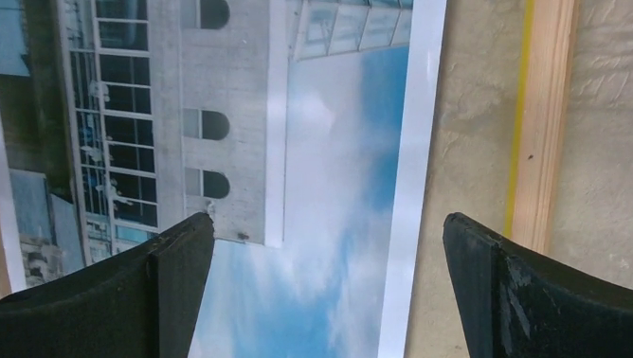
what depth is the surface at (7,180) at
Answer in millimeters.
301 millimeters
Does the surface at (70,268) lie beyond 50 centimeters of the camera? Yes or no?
no
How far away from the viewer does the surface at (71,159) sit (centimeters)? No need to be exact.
27 centimeters
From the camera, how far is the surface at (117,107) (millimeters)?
253 millimeters
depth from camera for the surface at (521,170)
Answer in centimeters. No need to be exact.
19 centimeters
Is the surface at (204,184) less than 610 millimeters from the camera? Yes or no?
yes
